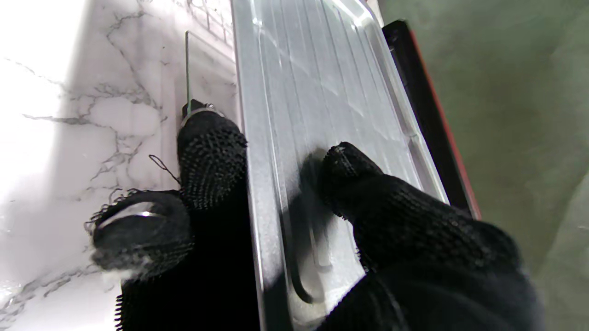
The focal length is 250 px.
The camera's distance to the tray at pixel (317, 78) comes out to 144 mm.
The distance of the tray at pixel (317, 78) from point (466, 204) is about 166 mm.
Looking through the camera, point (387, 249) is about 64 mm away.
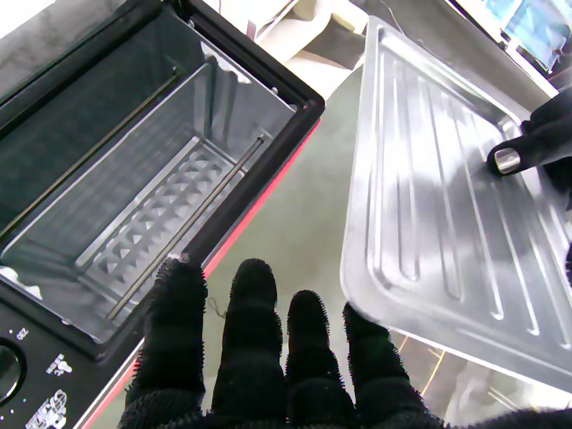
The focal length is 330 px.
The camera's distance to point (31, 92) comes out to 235 mm.
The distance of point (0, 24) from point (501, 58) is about 1528 mm.
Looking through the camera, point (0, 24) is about 221 mm away.
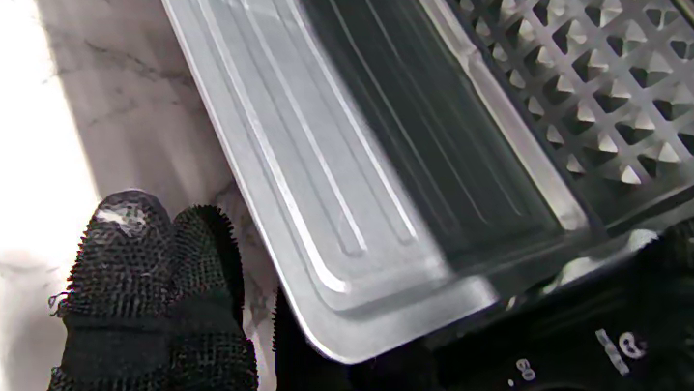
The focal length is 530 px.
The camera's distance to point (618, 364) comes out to 130 mm.
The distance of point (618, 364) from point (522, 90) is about 226 mm.
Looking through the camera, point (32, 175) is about 169 mm away.
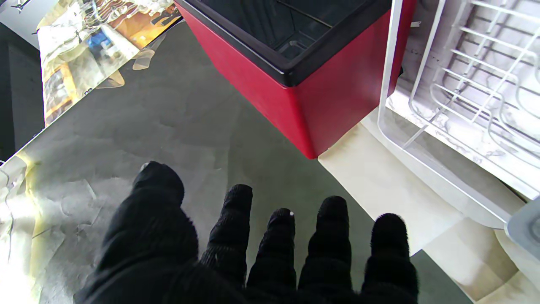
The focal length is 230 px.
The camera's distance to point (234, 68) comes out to 354 mm.
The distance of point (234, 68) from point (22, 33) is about 5646 mm.
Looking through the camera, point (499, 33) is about 219 mm away.
